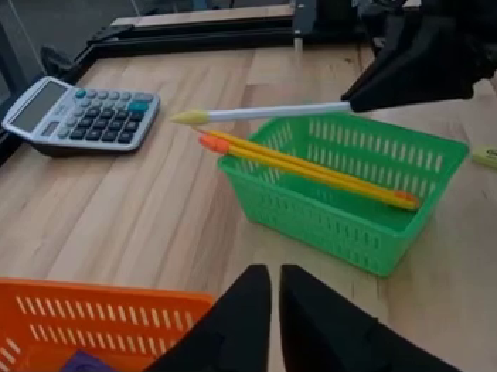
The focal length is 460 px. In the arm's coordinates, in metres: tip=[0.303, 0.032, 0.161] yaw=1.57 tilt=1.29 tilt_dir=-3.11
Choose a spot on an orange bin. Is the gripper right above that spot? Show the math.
Orange bin: at (26, 321)
Spot straight below the gripper: below the image
Offset right in the image ~ -0.164 m
Offset up in the image ~ 0.117 m
Image right, in the arm's axes = (cos(yaw), sin(yaw)) = (cos(1.57), sin(1.57)) = (0.001, 1.000)
Image up, in the arm's axes = (-sin(yaw), cos(yaw)) = (-1.000, 0.001)
Move = offset right * image right + offset up * image up = -0.164 * (0.001, 1.000) + 0.117 * (-1.000, 0.001) = (-0.117, -0.164) m
New position = tip + move = (0.303, 0.032) + (-0.117, -0.164) = (0.186, -0.132) m
Distance to move = sqrt((-0.117)**2 + (-0.164)**2) = 0.201 m
Lined up (within 0.02 m)? 0.201 >= 0.02, so no
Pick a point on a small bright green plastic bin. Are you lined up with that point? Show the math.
Small bright green plastic bin: at (402, 159)
Spot straight below the gripper: below the image
Offset right in the image ~ 0.102 m
Offset up in the image ~ 0.229 m
Image right, in the arm's axes = (cos(yaw), sin(yaw)) = (cos(1.57), sin(1.57)) = (0.001, 1.000)
Image up, in the arm's axes = (-sin(yaw), cos(yaw)) = (-1.000, 0.001)
Move = offset right * image right + offset up * image up = 0.102 * (0.001, 1.000) + 0.229 * (-1.000, 0.001) = (-0.229, 0.102) m
New position = tip + move = (0.303, 0.032) + (-0.229, 0.102) = (0.074, 0.134) m
Distance to move = sqrt((-0.229)**2 + 0.102**2) = 0.251 m
Lined up (within 0.02 m)? 0.251 >= 0.02, so no
